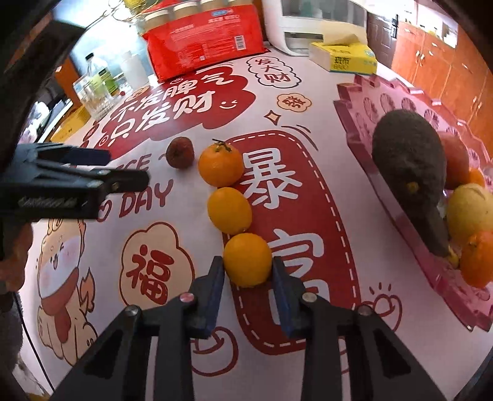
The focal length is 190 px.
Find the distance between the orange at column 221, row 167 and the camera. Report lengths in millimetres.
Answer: 146mm
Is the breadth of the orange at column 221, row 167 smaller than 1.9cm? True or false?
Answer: False
